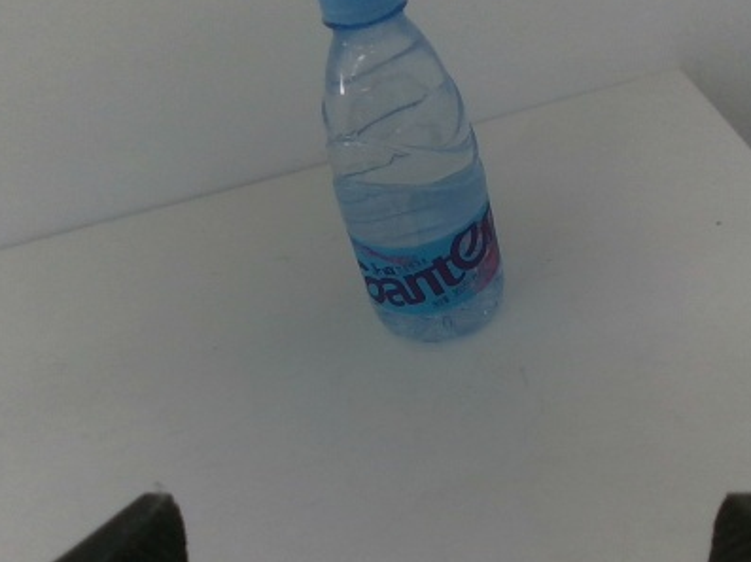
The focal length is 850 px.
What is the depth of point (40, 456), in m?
0.402
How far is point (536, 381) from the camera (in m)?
0.368
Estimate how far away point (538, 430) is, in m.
0.348
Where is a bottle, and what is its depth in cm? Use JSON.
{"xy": [411, 195], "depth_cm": 34.3}
